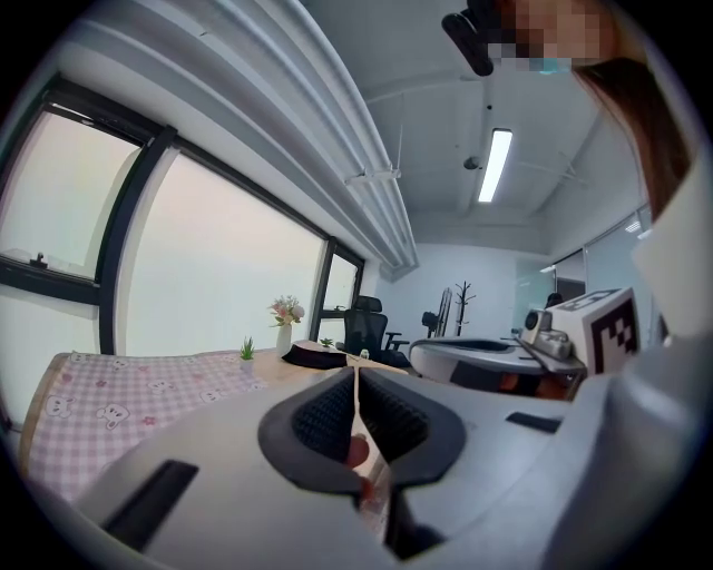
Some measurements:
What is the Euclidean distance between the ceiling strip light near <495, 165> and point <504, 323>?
8.4 feet
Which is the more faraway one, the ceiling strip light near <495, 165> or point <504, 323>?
point <504, 323>
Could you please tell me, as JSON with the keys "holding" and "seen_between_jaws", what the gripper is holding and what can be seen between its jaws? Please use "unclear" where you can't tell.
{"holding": "unclear", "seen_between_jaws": "something small and reddish"}
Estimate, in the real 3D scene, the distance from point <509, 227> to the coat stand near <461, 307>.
6.6 feet
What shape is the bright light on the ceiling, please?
The bright ceiling light is a long, narrow rectangle.
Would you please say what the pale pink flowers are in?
The pale pink flowers are in a white vase on the table.
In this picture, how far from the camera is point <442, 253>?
10.3 feet
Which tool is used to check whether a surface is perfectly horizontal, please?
A spirit level
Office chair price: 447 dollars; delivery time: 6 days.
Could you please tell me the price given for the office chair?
447 dollars
